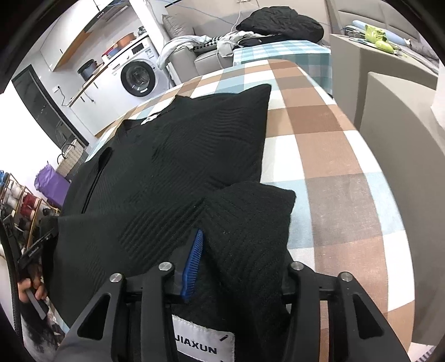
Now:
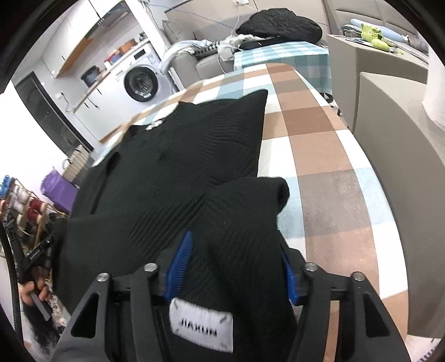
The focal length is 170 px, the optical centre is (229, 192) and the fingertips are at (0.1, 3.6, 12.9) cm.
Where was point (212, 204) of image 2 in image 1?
[212, 210]
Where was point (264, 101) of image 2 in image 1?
[267, 97]
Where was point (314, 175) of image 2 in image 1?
[322, 178]
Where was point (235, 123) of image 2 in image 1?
[236, 119]
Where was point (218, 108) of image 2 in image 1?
[218, 103]
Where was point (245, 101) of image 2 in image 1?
[247, 96]
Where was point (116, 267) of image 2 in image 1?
[114, 268]
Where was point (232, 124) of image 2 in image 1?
[234, 119]
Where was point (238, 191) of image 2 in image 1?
[241, 196]
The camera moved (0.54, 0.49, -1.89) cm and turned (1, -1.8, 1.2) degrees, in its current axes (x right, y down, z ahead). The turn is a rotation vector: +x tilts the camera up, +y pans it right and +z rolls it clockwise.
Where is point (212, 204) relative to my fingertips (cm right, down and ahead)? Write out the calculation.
Same point in image 1: (212, 210)
Lens distortion: small
Corrected for the turn = (212, 210) rotated by (-1, 1.8, -1.2) degrees = (218, 213)
Shift in y = 213 - 204 = 9 px, too small to triangulate
Depth ≈ 14.6 cm
Right of the camera = (x - centre x) * depth / focal length = (212 - 229) * 14.6 / 170 = -1.5 cm
Down from the camera = (y - centre y) * depth / focal length = (204 - 192) * 14.6 / 170 = 1.0 cm
From the fingertips = (right, down, depth) - fingertips = (-1.5, 1.0, 14.6) - (0.1, 3.6, 12.9) = (-1.6, -2.6, 1.7) cm
Between the fingers? no
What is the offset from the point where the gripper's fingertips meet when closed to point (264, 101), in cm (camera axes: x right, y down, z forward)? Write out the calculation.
Same point in image 1: (267, 97)
Lens distortion: too large to triangulate
Depth ≈ 23.2 cm
Right of the camera ≈ 5.4 cm
Down from the camera ≈ -14.1 cm
From the fingertips = (right, down, depth) - fingertips = (5.4, -14.1, 23.2) - (0.1, 3.6, 12.9) = (5.3, -17.7, 10.3) cm
Between the fingers? no
